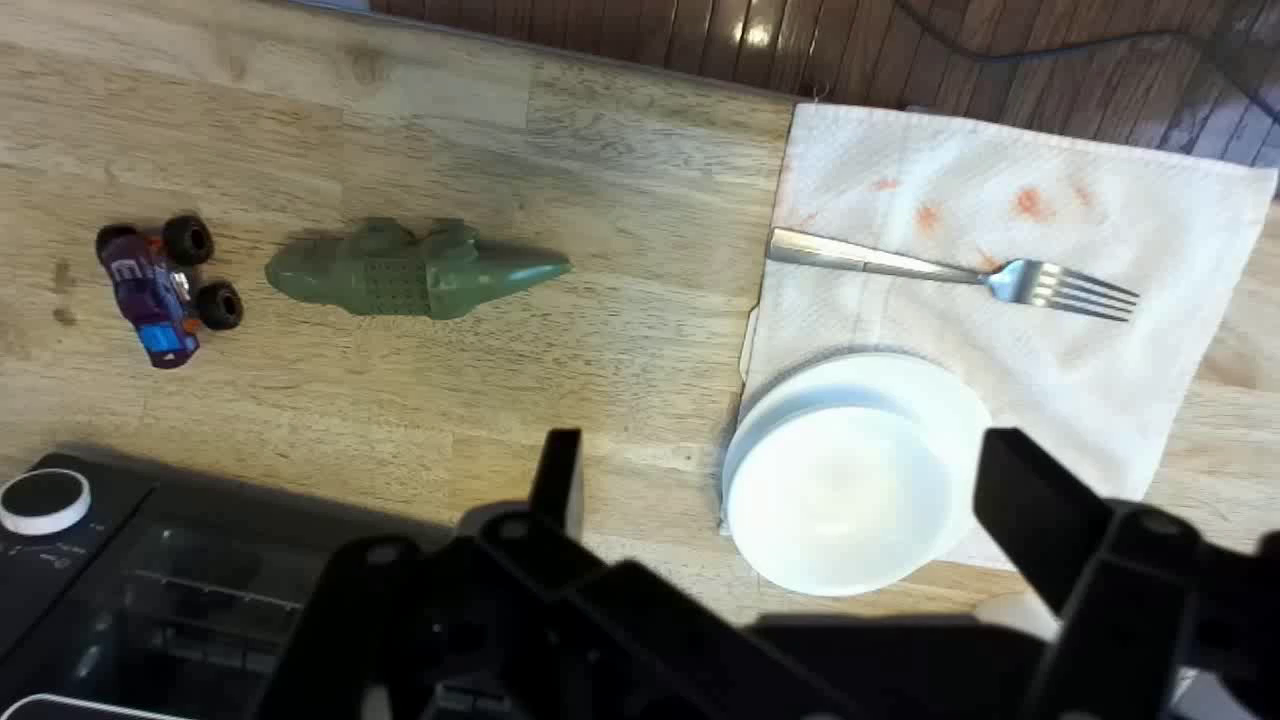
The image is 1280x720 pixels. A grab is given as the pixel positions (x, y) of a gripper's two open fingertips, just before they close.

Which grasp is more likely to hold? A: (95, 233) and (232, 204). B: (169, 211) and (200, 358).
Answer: B

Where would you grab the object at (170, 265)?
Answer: [[119, 219], [236, 343]]

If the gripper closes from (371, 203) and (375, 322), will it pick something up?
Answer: Yes

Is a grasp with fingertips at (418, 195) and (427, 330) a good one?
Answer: Yes

